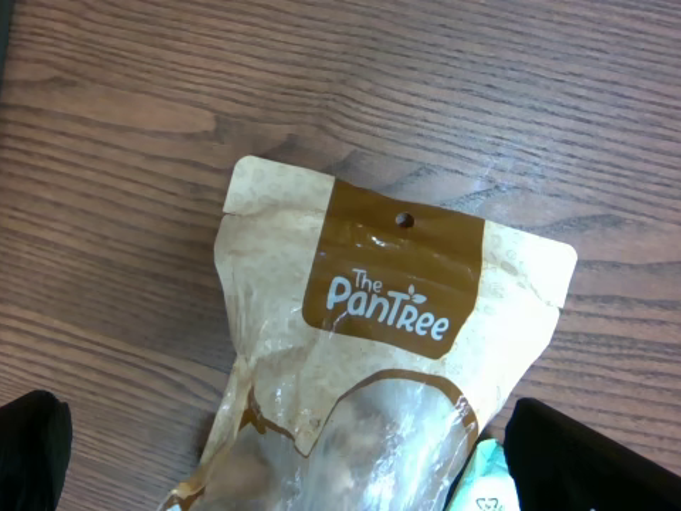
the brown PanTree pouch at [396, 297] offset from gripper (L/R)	5 centimeters to the right.
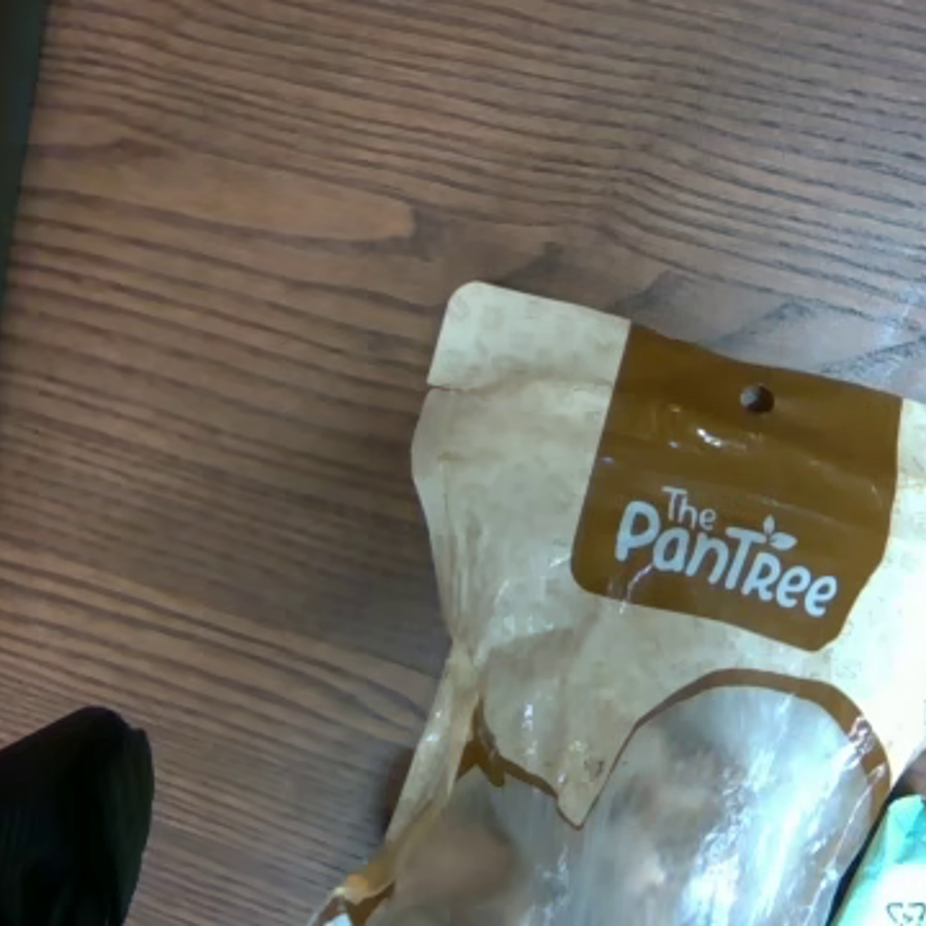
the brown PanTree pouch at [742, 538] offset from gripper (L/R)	5 centimeters to the right.
